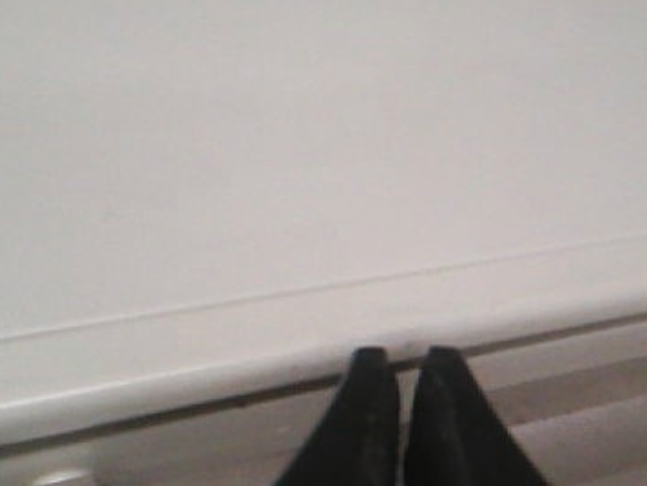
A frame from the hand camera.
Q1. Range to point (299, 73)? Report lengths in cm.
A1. It's 19.8 cm away.

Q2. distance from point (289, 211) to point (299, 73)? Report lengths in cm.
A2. Around 5.2 cm.

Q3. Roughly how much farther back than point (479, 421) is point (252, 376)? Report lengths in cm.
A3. It's 3.8 cm farther away.

